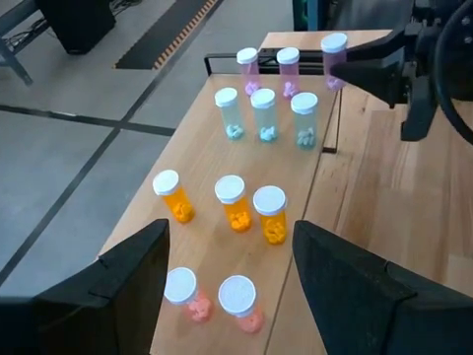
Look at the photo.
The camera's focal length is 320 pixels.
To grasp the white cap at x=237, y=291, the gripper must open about 0.025 m.
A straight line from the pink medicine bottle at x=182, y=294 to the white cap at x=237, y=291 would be 0.041 m long.
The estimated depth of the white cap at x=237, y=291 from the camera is 0.224 m.
